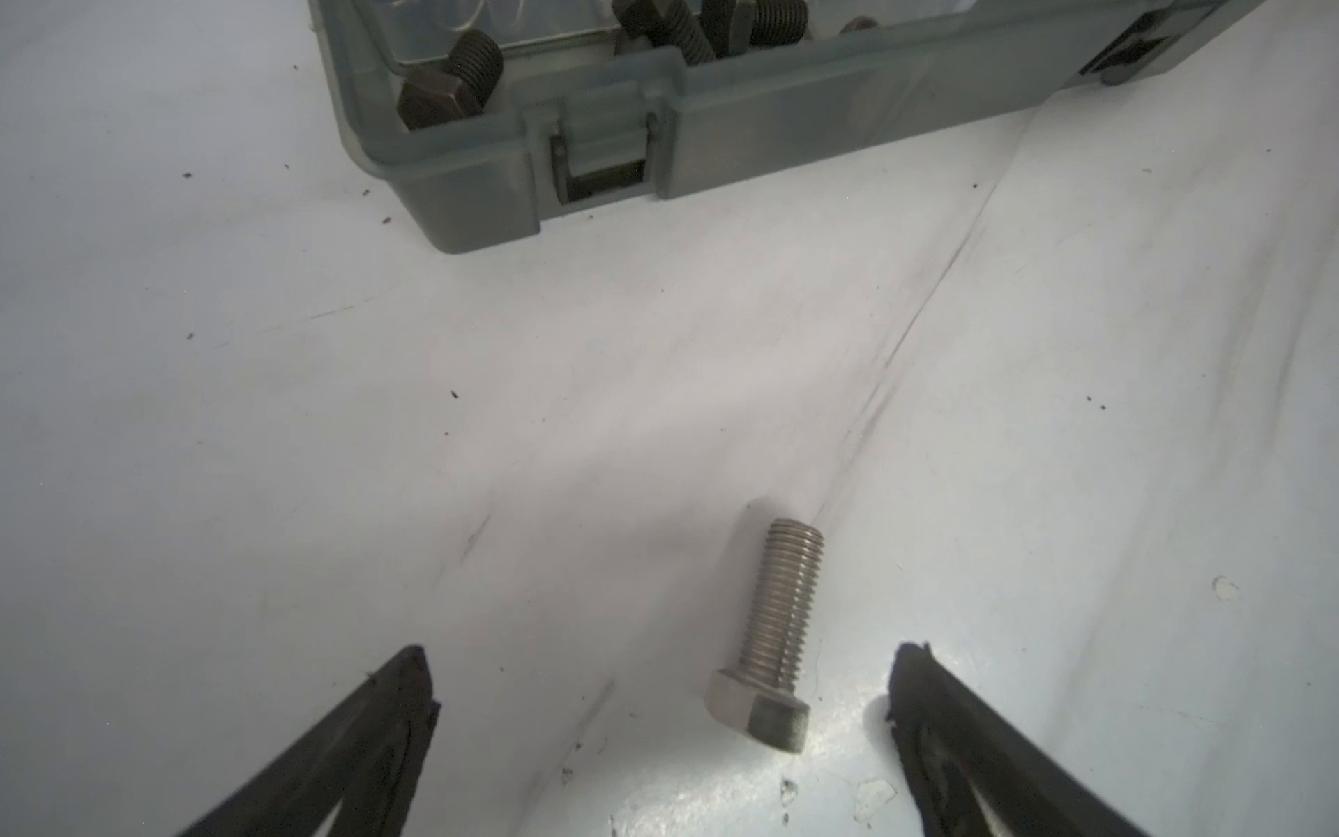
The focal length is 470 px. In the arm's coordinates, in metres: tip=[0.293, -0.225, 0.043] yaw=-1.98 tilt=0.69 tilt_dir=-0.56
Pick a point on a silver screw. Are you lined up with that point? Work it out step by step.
Silver screw: pixel (750, 692)
Spot straight below the gripper: (642, 634)
Error right in the image ≈ 0.023 m
Error up in the image ≈ -0.008 m
Image right, in the arm's axes = (cos(yaw), sin(yaw)) = (cos(-1.98), sin(-1.98)) = (-0.398, -0.917)
Image up, in the arm's axes = (-sin(yaw), cos(yaw)) = (0.917, -0.398)
Move = error right × image right + error up × image up = 0.023 × (-0.398, -0.917) + (-0.008) × (0.917, -0.398) = (-0.016, -0.018) m
Target = tip + move = (0.293, -0.225) + (-0.016, -0.018) = (0.277, -0.243) m
Distance to move = √((-0.016)² + (-0.018)²) = 0.024 m
Lined up (within 0.02 m)? 0.024 ≥ 0.02, so no
